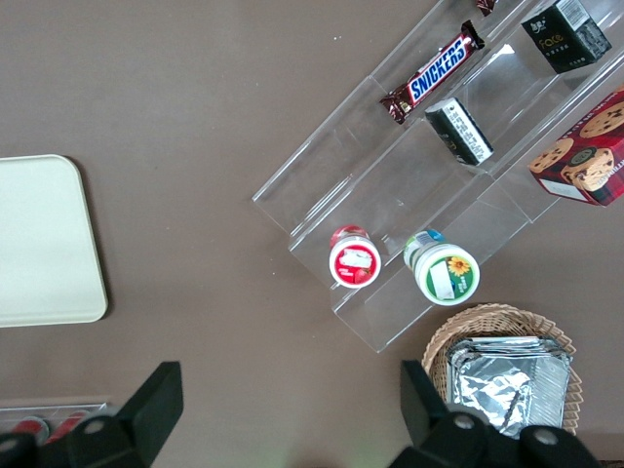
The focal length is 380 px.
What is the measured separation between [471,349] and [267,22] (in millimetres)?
532

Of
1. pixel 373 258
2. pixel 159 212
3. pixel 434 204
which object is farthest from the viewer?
pixel 159 212

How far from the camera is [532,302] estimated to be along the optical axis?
1.937ft

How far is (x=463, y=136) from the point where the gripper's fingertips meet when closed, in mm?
333

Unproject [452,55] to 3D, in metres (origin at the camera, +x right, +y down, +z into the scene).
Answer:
(0.170, -0.224, 0.465)

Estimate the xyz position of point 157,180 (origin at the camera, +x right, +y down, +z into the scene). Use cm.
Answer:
(-23.7, -8.0, 55.9)

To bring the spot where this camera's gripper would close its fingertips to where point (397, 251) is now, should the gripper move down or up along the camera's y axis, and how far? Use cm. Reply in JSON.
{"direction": "up", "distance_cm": 3.5}

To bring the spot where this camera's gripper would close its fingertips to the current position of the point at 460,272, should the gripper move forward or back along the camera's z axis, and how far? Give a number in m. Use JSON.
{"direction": "forward", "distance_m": 0.182}

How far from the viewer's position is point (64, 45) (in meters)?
0.518

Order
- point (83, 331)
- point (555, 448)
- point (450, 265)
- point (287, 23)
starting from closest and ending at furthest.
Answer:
point (555, 448), point (450, 265), point (287, 23), point (83, 331)

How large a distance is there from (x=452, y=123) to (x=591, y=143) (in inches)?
4.91

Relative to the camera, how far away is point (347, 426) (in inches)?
25.65

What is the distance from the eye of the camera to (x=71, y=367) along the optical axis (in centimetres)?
63.6

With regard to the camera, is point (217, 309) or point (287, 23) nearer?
point (287, 23)

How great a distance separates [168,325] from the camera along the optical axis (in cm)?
61.4

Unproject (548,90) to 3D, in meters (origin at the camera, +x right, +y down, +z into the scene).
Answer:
(0.292, -0.182, 0.469)

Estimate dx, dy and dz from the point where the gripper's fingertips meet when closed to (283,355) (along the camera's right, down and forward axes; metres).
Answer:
(-0.045, 0.147, 0.467)

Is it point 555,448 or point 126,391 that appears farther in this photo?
point 126,391

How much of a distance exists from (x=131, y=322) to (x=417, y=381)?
1.995 ft

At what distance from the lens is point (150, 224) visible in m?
0.575

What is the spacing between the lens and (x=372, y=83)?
519 millimetres

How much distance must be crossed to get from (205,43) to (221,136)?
0.415 feet

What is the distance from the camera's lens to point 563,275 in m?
0.579

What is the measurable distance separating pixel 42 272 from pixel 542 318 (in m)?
0.770

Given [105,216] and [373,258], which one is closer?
[373,258]

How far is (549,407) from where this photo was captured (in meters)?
0.565

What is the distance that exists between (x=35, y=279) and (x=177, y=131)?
340mm
